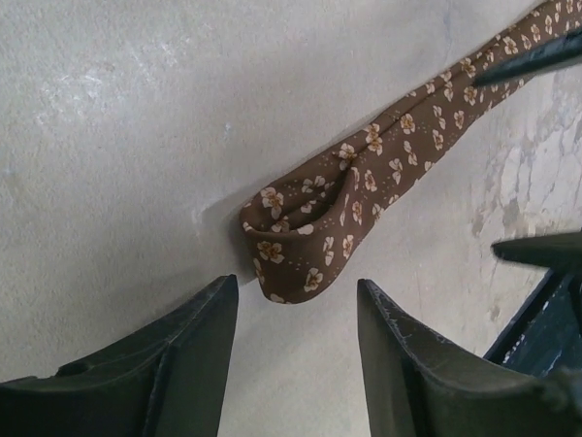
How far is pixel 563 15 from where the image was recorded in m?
0.29

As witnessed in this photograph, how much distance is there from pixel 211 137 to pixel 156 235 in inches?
1.65

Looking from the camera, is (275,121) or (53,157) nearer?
(53,157)

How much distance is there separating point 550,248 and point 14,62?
7.16 inches

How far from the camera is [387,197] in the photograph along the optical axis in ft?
0.67

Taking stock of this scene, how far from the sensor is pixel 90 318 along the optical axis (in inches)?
5.76

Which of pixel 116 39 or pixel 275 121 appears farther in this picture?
pixel 275 121

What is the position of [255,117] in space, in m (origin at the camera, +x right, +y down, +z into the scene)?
(-0.014, -0.041, 0.170)

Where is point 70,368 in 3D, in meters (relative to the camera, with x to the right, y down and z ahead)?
(-0.038, 0.026, 0.074)

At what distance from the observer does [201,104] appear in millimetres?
157

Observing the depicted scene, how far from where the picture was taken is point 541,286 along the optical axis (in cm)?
35.5

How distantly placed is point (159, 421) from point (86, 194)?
90 millimetres

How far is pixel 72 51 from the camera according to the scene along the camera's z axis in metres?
0.13

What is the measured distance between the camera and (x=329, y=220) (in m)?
0.16

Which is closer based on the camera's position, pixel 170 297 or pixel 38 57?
pixel 38 57

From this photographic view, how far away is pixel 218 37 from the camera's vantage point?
157 mm

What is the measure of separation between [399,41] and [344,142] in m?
0.07

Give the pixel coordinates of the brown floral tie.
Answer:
(341, 209)
